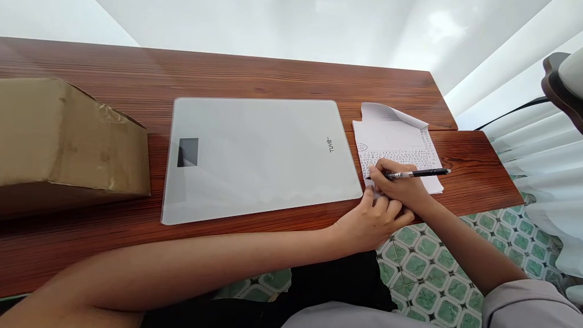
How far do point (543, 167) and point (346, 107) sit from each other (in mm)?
1008

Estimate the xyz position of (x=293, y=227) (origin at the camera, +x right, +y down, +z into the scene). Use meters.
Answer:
(0.004, 0.124, 0.281)

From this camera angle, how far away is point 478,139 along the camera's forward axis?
33.0 cm

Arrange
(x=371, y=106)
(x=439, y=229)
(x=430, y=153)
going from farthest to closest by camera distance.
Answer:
1. (x=371, y=106)
2. (x=430, y=153)
3. (x=439, y=229)

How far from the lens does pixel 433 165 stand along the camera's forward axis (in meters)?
0.307

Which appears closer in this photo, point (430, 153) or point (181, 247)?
point (181, 247)

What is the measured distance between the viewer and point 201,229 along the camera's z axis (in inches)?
11.32

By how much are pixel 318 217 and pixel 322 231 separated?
0.048m

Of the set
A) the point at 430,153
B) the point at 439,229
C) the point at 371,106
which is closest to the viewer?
the point at 439,229

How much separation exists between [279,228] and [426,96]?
19.79 inches

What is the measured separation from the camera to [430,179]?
28.5 centimetres

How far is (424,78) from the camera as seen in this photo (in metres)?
0.427

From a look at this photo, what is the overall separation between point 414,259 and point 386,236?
66.3 cm

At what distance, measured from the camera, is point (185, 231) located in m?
0.288

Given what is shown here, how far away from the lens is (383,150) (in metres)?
0.324

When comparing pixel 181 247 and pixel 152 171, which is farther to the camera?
pixel 152 171

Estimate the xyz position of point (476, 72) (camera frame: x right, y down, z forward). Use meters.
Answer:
(0.434, -0.299, 0.340)

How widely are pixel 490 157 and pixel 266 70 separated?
22.13 inches

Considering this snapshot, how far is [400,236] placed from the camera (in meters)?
0.675

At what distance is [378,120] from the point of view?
0.357m

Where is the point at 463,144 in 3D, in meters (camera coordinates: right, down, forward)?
(0.385, -0.065, 0.326)

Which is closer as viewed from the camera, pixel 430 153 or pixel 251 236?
pixel 251 236

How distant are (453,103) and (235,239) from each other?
0.677 metres
